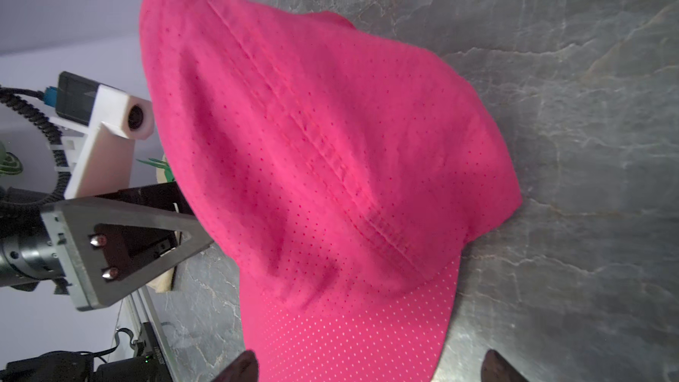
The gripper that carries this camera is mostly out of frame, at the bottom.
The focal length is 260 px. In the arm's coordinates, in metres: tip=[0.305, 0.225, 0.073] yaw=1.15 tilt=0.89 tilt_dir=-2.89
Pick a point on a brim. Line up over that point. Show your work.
Brim: at (348, 369)
Spot straight below the gripper: (434, 337)
Error right in the image ≈ -0.062 m
Error up in the image ≈ -0.028 m
Image right, in the arm's axes = (cos(yaw), sin(yaw)) = (cos(1.15), sin(1.15)) = (0.408, 0.913)
Image up, in the arm's axes = (-sin(yaw), cos(yaw)) = (-0.913, 0.408)
Move = error right · image right + error up · image up = -0.062 · (0.408, 0.913) + (-0.028) · (-0.913, 0.408) = (0.000, -0.068) m
New position = tip + move = (0.305, 0.225) + (0.000, -0.068) = (0.305, 0.157) m
Length of the move = √(0.000² + (-0.068)²) = 0.068 m
Lined up before the move (within 0.02 m)? 0.068 ≥ 0.02, so no
